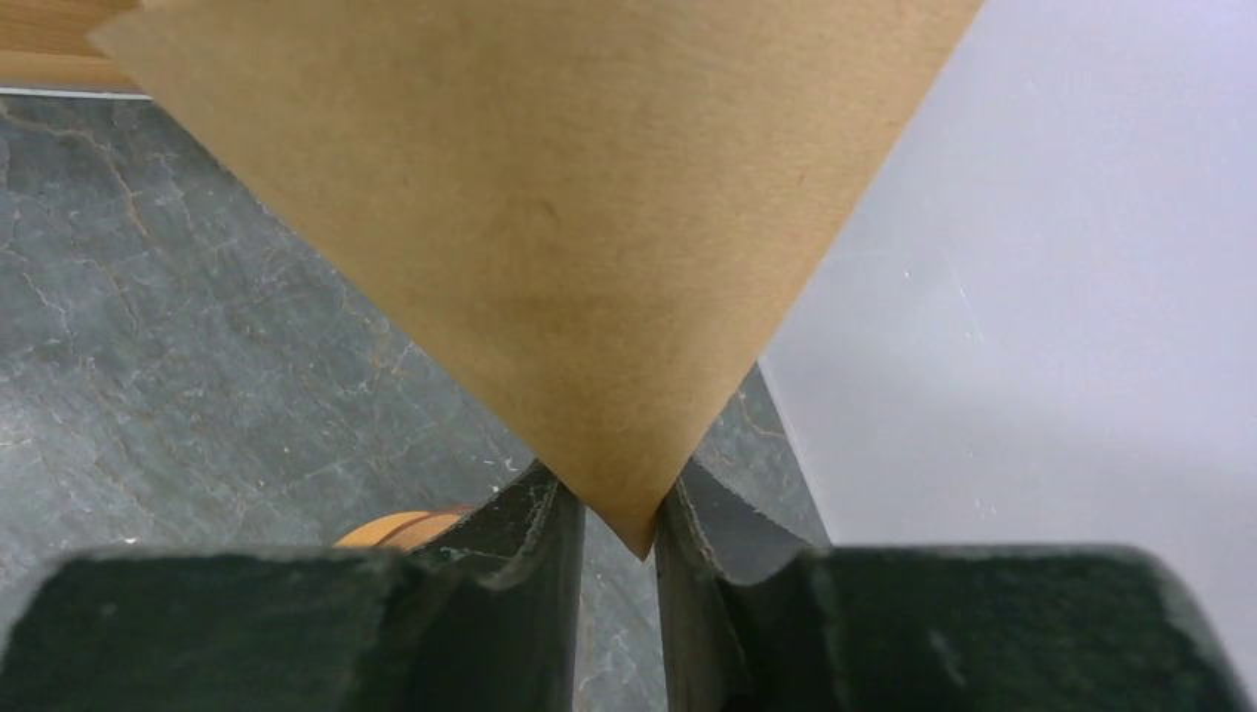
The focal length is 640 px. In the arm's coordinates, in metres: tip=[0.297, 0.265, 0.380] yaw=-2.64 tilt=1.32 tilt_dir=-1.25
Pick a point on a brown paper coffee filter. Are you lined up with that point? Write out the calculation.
Brown paper coffee filter: pixel (569, 169)
Spot straight below the gripper: (367, 529)
Offset right in the image ≈ -0.052 m, ignoring height (the point only appears right of the landing spot because of the viewpoint)
Offset up in the image ≈ 0.010 m
Image right, in the arm's axes = (cos(yaw), sin(yaw)) = (cos(-2.64), sin(-2.64)) = (-0.877, -0.481)
Image up, in the arm's axes = (-sin(yaw), cos(yaw)) = (0.481, -0.877)
Move = offset right × image right + offset up × image up = -0.052 × (-0.877, -0.481) + 0.010 × (0.481, -0.877) = (0.050, 0.016) m
Target = tip + move = (0.297, 0.265) + (0.050, 0.016) = (0.347, 0.281) m
Length of the move = √(0.050² + 0.016²) = 0.052 m
Lined up (within 0.02 m)? 0.052 ≥ 0.02, so no
